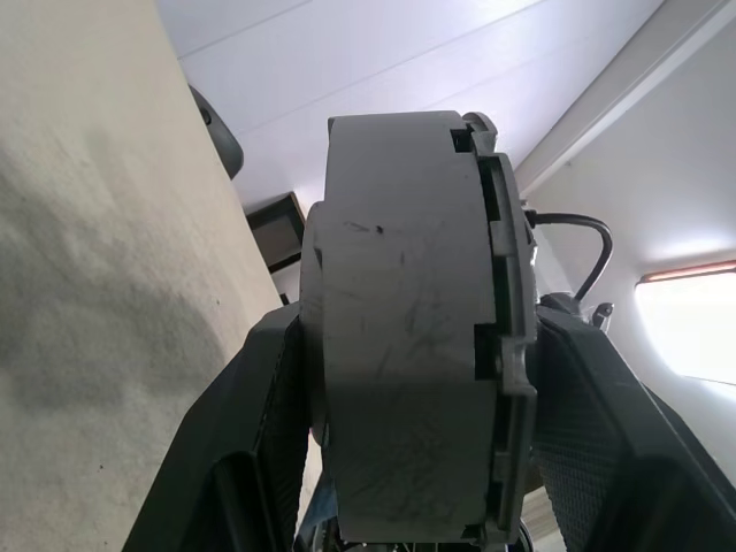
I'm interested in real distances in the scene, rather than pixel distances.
Euclidean distance the spot at pixel (x=369, y=305) to the spot at pixel (x=96, y=530) ... 14.9 cm
camera range to the spot at pixel (x=41, y=139) ... 23.2 cm
depth to the spot at pixel (x=33, y=268) ... 18.2 cm
the spot at pixel (x=41, y=139) ↔ the spot at pixel (x=400, y=269) distance ... 24.8 cm
